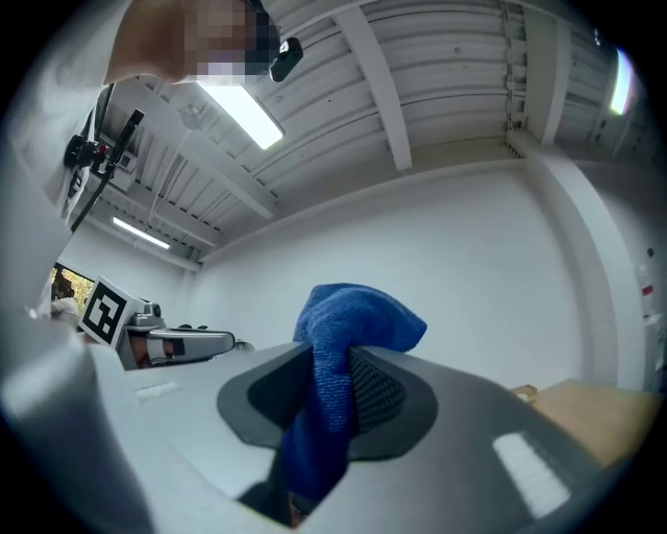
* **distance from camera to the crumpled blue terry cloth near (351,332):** 102 mm
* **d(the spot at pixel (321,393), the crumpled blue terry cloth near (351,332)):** 46 mm
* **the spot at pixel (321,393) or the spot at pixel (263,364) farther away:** the spot at pixel (321,393)
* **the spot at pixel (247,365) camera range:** 61 mm
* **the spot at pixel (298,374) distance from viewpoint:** 84 mm
